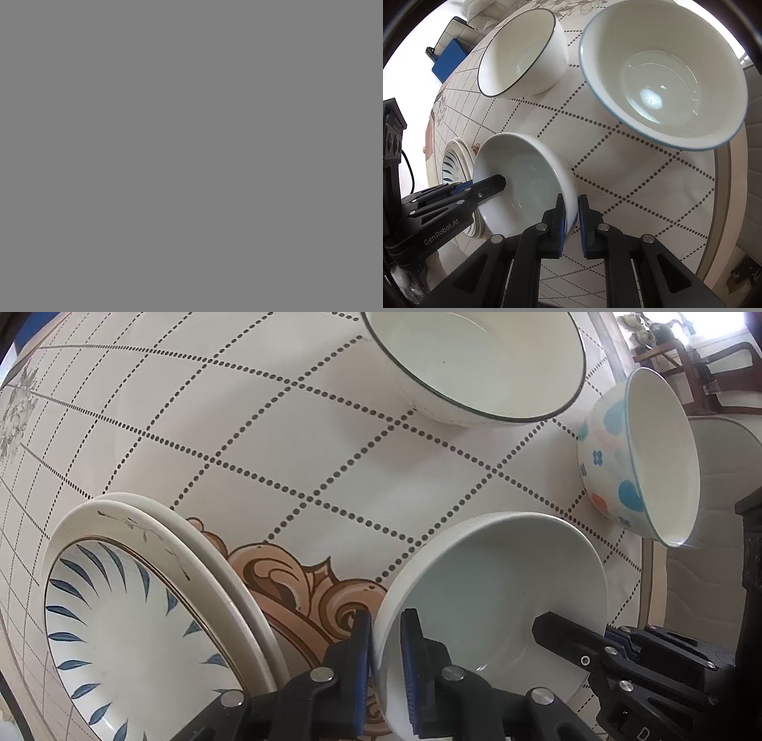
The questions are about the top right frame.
How much is the distance from the point at [596, 138] to the point at [622, 52] (mm)?
95 millimetres

How much is the distance from the point at [471, 134] to the point at [657, 183] (mm)?
315 millimetres

How much is the distance from the point at [580, 91] to the point at [602, 143] (mm)?
60 millimetres

What's the z-distance of the point at [471, 134] from the camera (mm)?
242 millimetres

what is distance of the point at [596, 138] to the camera
Measure in mm.
141 millimetres

Figure out whether the point at [657, 183] or the point at [580, 91] is nearer the camera.
the point at [657, 183]

Measured from the camera, is the point at [508, 232] farther than the point at [622, 52]? Return a boolean.
true

